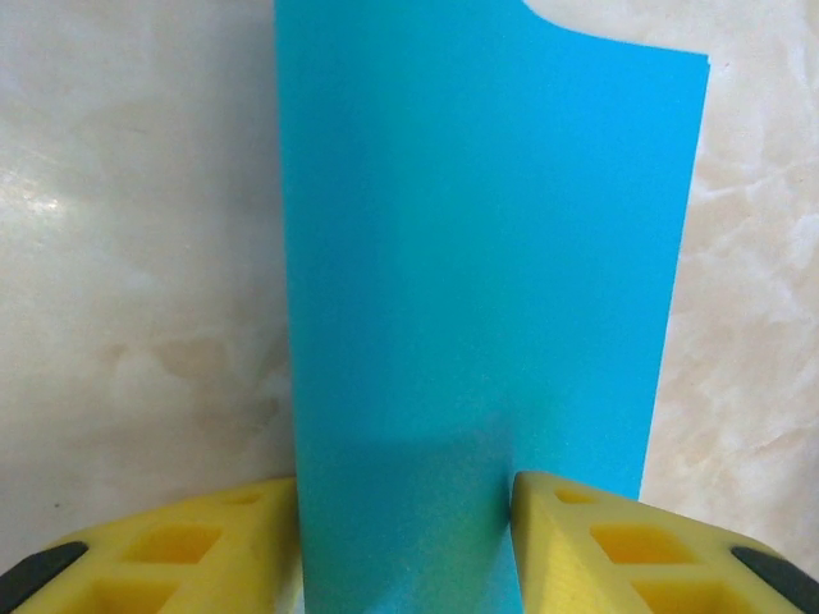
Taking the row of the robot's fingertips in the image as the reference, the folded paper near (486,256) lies above it.
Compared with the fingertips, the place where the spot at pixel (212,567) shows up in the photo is lower.
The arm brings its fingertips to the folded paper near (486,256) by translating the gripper 14 mm to the right, 42 mm up and 14 mm forward.
